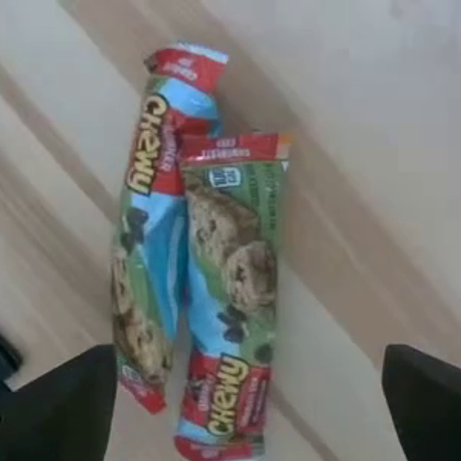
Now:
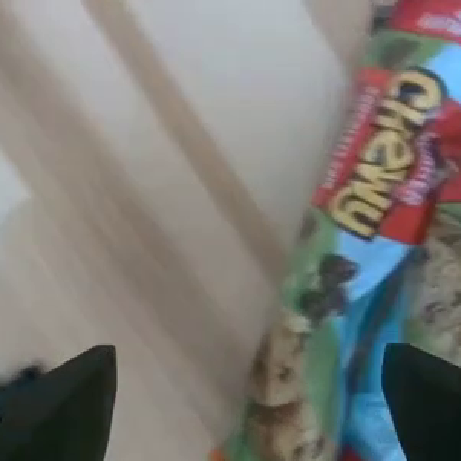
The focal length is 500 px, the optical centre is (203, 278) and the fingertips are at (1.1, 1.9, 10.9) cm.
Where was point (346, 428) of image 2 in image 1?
[190, 332]
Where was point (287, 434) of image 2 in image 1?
[132, 331]
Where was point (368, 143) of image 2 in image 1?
[139, 139]
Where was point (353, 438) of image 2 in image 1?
[194, 338]
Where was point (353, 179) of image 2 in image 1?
[135, 161]
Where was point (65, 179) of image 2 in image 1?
out of view
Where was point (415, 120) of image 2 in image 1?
[156, 122]
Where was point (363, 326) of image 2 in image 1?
[167, 253]
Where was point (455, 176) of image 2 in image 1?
[187, 151]
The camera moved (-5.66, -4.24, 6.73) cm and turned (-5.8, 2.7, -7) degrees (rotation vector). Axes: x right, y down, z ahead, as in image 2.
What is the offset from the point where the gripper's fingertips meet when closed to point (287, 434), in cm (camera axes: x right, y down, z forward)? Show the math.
Same point in image 1: (132, 331)
Lens distortion: small
Without the rotation = (132, 331) rotated by (5.8, -2.7, 7) degrees = (105, 270)
Disparity in x = 105 - 287 = -182 px
Pixels from centre = 105 - 203 = -98 px
Depth = (focal length * move right - pixels from centre * move ahead) / disparity = (500 * (-5.66) - (-98) * 6.73) / (-182) = (-2830 - (-659.54)) / (-182) = -2170.46 / (-182) = 11.9 cm
Right of the camera = (x - centre x) * depth / focal length = (287 - 203) * 11.9 / 500 = 2.0 cm
Down from the camera = (y - centre y) * depth / focal length = (434 - 278) * 11.9 / 500 = 3.7 cm
From the fingertips = (right, down, depth) - fingertips = (2.0, 3.7, 11.9) - (1.1, 1.9, 10.9) = (0.9, 1.8, 1.0) cm
Between the fingers? no
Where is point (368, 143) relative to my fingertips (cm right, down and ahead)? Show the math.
Same point in image 1: (139, 139)
Lens distortion: small
Without the rotation = (139, 139) rotated by (5.8, -2.7, 7) degrees = (134, 73)
Disparity in x = 134 - 368 = -234 px
Pixels from centre = 134 - 203 = -69 px
Depth = (focal length * move right - pixels from centre * move ahead) / disparity = (500 * (-5.66) - (-69) * 6.73) / (-234) = (-2830 - (-464.37)) / (-234) = -2365.63 / (-234) = 10.1 cm
Right of the camera = (x - centre x) * depth / focal length = (368 - 203) * 10.1 / 500 = 3.3 cm
Down from the camera = (y - centre y) * depth / focal length = (143 - 278) * 10.1 / 500 = -2.7 cm
From the fingertips = (right, down, depth) - fingertips = (3.3, -2.7, 10.1) - (1.1, 1.9, 10.9) = (2.2, -4.6, -0.8) cm
Between the fingers? no
